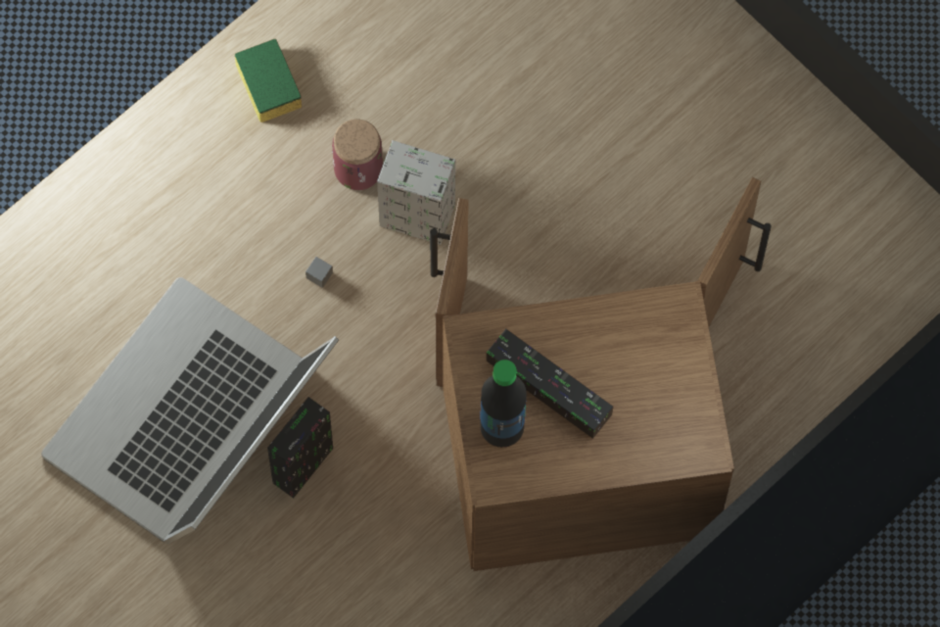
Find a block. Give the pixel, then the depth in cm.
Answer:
(319,271), 530.2 cm

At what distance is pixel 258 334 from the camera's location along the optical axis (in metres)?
5.286

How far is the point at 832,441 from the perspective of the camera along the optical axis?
5.045 metres

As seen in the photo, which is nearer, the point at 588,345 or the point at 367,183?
the point at 588,345

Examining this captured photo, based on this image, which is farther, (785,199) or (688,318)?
(785,199)

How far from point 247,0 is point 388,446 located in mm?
1413

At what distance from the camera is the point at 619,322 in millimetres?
4975

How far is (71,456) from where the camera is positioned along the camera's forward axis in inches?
205.52

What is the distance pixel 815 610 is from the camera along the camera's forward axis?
6.033 m

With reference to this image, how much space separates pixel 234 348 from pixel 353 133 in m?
0.358

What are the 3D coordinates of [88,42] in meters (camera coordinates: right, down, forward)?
(-0.672, -0.477, 6.379)

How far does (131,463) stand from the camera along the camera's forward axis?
5.216 meters

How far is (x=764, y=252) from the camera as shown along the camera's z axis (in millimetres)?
5186

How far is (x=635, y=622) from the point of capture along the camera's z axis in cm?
495.5

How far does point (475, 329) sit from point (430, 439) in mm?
324

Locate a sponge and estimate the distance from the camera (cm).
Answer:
(267, 80), 539.3 cm

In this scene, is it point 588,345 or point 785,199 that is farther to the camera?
point 785,199

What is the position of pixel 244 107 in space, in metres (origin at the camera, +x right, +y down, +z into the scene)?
(-0.338, -0.309, 5.422)

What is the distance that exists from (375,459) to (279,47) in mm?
651
